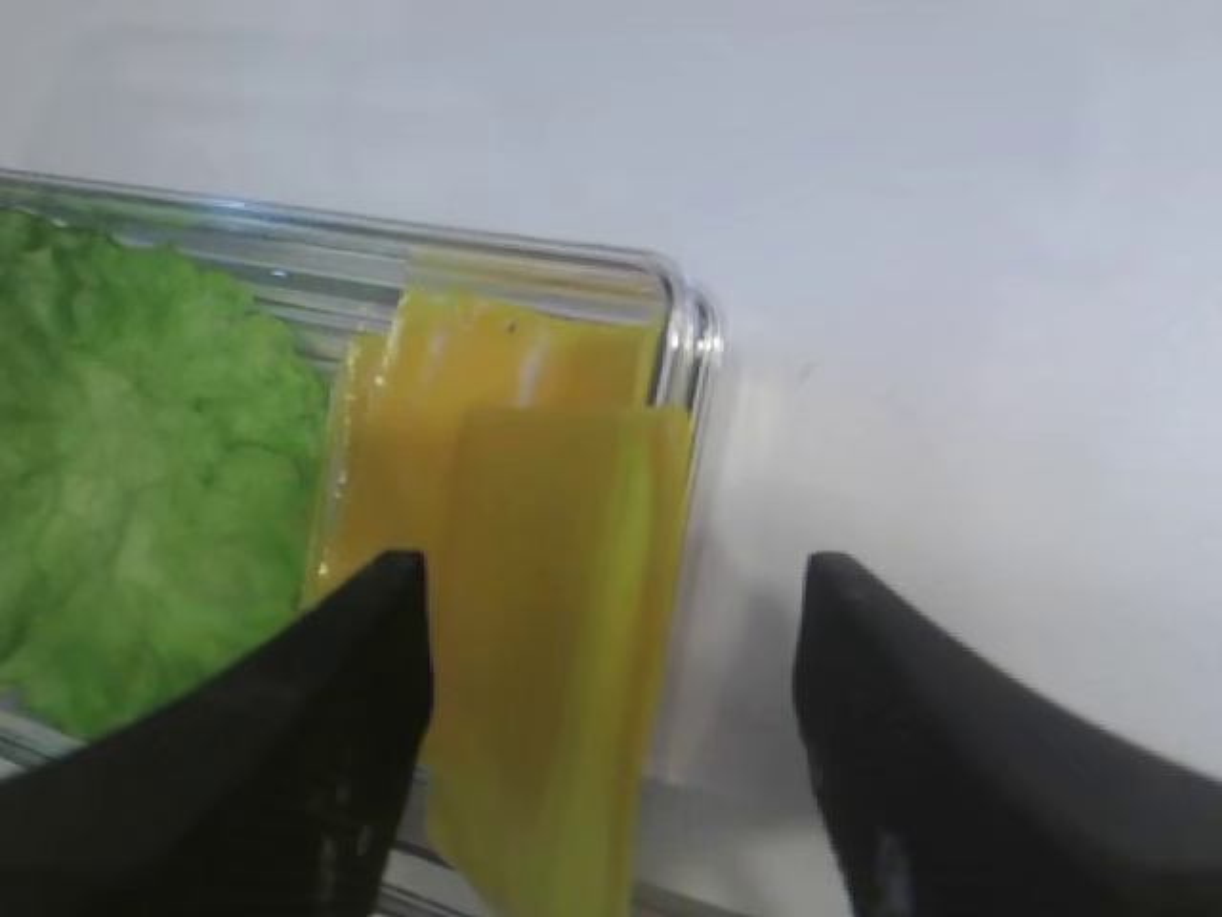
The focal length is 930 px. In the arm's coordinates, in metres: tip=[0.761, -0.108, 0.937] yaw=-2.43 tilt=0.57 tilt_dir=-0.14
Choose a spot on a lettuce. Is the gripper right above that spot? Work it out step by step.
Lettuce: at (163, 409)
Going straight down, the gripper lands at: (772, 557)
Offset right in the image: about -0.139 m
Offset up in the image: about 0.033 m
Image right, in the arm's axes = (cos(yaw), sin(yaw)) = (cos(-2.43), sin(-2.43)) = (-0.757, -0.653)
Image up, in the arm's axes = (-sin(yaw), cos(yaw)) = (0.653, -0.757)
Move = offset right * image right + offset up * image up = -0.139 * (-0.757, -0.653) + 0.033 * (0.653, -0.757) = (0.127, 0.066) m
Goal = tip + move = (0.761, -0.108) + (0.127, 0.066) = (0.888, -0.042) m
Length of the move = sqrt(0.127^2 + 0.066^2) = 0.143 m
Lined up (within 0.02 m)? 0.143 >= 0.02, so no
